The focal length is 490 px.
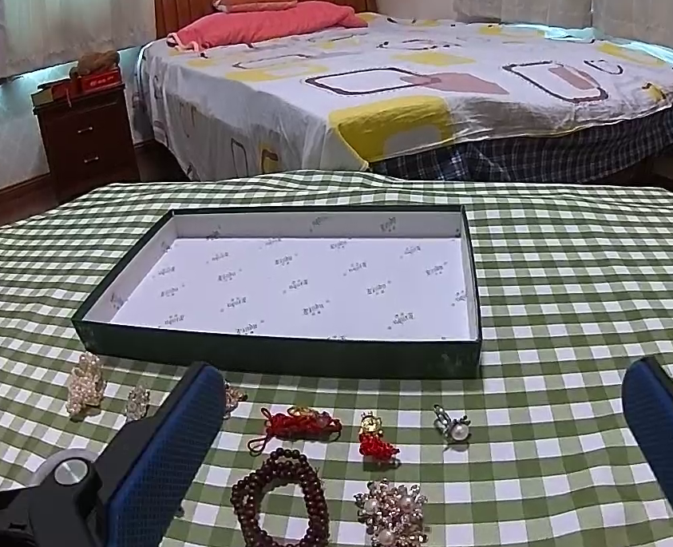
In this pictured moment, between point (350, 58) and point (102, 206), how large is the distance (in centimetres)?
79.6

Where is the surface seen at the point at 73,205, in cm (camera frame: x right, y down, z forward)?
(-41.8, -9.5, 68.7)

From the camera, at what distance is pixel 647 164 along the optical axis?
1.29 meters

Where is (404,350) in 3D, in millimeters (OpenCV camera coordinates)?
(44, 51, 317)

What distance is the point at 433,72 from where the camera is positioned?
97.6cm

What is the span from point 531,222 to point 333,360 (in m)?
0.29

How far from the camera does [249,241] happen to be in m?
0.52

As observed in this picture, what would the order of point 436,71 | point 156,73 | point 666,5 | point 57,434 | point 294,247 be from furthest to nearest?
point 156,73 → point 666,5 → point 436,71 → point 294,247 → point 57,434

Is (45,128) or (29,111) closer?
(45,128)

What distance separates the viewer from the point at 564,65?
1117mm

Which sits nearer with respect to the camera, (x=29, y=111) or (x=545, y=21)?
(x=545, y=21)

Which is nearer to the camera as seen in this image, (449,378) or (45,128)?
(449,378)

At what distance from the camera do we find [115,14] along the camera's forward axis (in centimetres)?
204.7

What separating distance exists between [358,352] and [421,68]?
0.88 metres

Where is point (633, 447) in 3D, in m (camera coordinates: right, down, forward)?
(0.177, 0.113, 0.247)

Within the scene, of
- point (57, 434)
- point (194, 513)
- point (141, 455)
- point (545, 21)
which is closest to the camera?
point (141, 455)

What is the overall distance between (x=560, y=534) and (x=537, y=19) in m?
2.01

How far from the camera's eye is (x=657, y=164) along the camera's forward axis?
1.52 m

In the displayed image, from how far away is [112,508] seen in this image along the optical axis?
0.07 metres

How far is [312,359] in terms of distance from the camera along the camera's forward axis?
1.101ft

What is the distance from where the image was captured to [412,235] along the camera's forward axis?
496 mm

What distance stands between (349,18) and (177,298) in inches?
85.98

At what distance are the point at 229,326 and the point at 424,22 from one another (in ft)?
7.59
